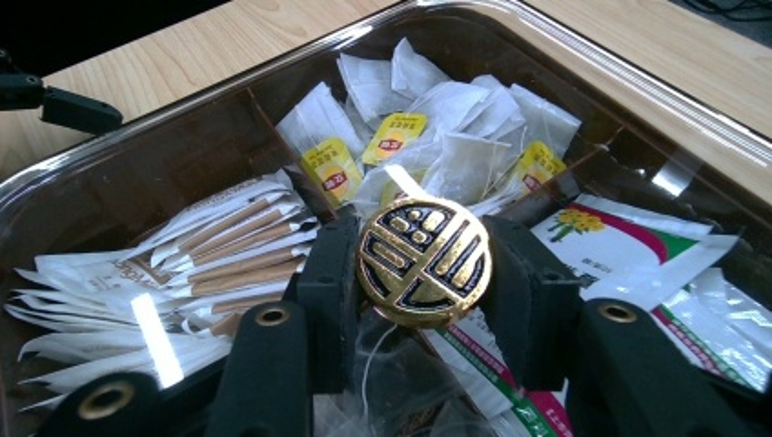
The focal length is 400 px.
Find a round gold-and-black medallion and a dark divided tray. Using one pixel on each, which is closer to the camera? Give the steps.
Round gold-and-black medallion: pixel (423, 263), depth ≈ 8.9 cm
Dark divided tray: pixel (110, 155), depth ≈ 18.0 cm
Comparison: 8.9 < 18.0
Closer to the camera: round gold-and-black medallion
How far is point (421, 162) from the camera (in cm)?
17.3
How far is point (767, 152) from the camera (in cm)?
14.9
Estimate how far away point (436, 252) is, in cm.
9.0
